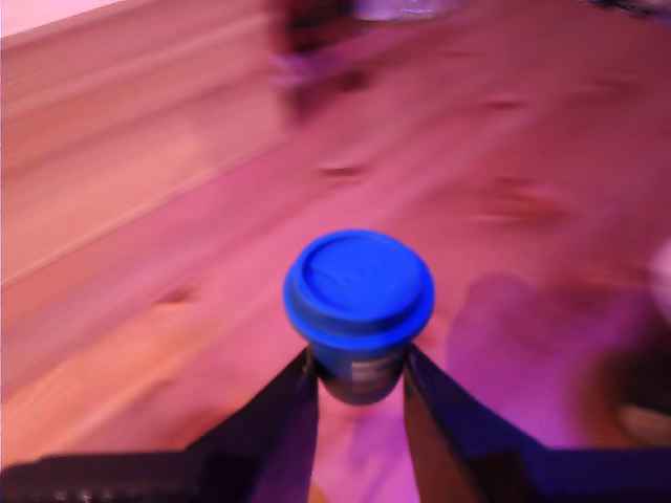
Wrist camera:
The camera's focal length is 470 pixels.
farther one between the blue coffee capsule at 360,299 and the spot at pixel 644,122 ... spot at pixel 644,122
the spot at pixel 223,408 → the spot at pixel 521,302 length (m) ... 0.175
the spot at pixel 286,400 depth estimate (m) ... 0.094
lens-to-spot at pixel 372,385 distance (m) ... 0.117
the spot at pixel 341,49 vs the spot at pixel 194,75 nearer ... spot at pixel 194,75
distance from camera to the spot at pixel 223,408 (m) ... 0.240
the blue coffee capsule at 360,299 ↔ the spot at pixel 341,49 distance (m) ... 0.455
